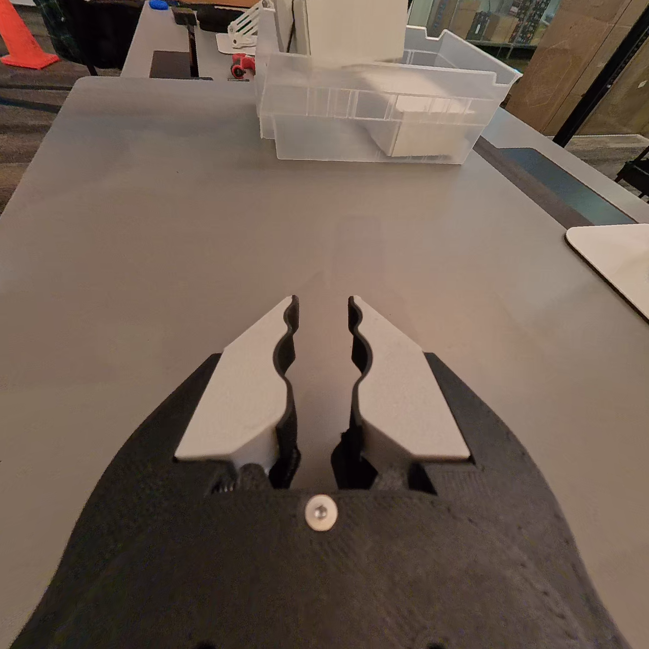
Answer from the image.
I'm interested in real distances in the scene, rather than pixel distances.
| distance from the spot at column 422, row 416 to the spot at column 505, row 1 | 241.7 inches |
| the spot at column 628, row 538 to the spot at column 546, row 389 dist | 3.4 inches |
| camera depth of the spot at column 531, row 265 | 11.0 inches |
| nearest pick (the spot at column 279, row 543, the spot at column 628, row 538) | the spot at column 279, row 543 |
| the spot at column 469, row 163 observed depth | 15.8 inches |
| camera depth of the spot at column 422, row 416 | 2.8 inches |
